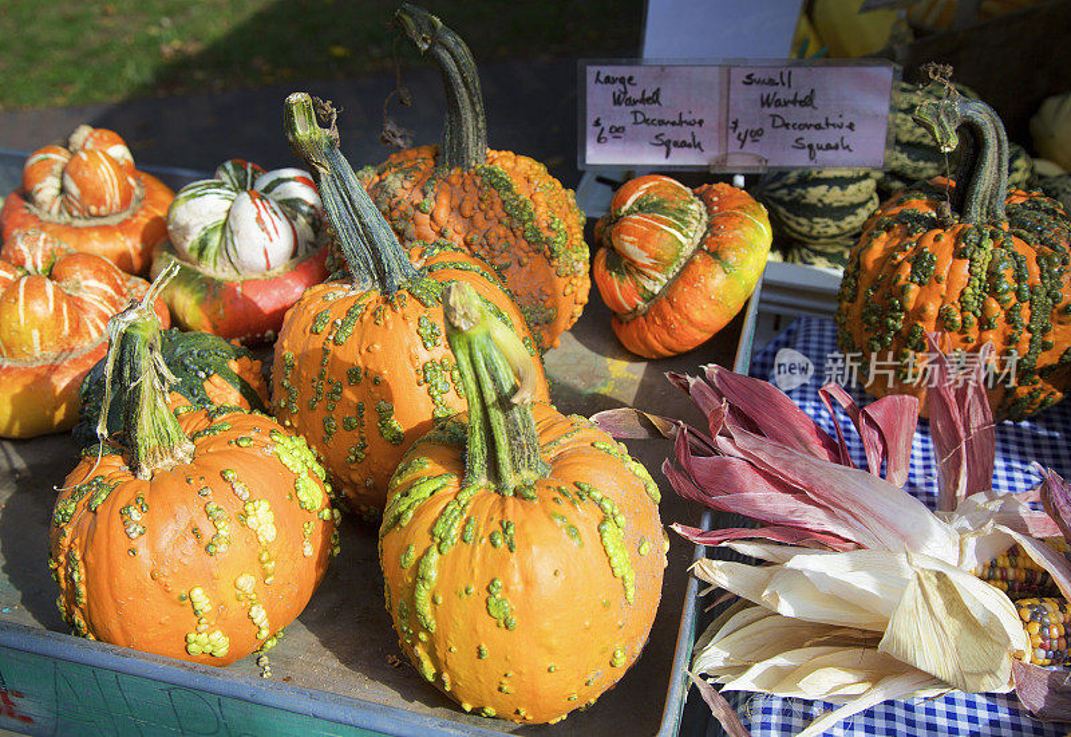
(1) Can you tell how far the orange and yellow gourd at column 372, row 334 is from the camera, in centimetres? Reply in plain English.
Solution: Depth: 80.3 centimeters.
(2) Estimate the distance between the camera and the small orange gourd at column 186, row 520. (in centimetres) Reply in plain English.
Solution: Approximately 73.4 centimeters.
(3) Could you estimate how far the sign reading large wanted decorative squash at column 734, row 114 is from the camera, in centimetres? Reply in plain English.
Solution: 108.5 centimeters from the camera.
(4) Order point column 204, row 383 and the curved pumpkin stem at column 142, row 387 by distance to the camera: which is closest? Reply in plain English.
Solution: Should be the curved pumpkin stem at column 142, row 387.
(5) What depth does the camera see point column 30, row 331 at, in centimetres? Reply in plain English.
Solution: Roughly 97.5 centimeters from the viewpoint.
(6) distance from camera to point column 2, row 420, in centimetres? Reply in plain English.
Solution: Estimated at 97.8 centimeters.
(7) Is the camera more than 71 centimeters away from point column 710, row 225?
Solution: Yes.
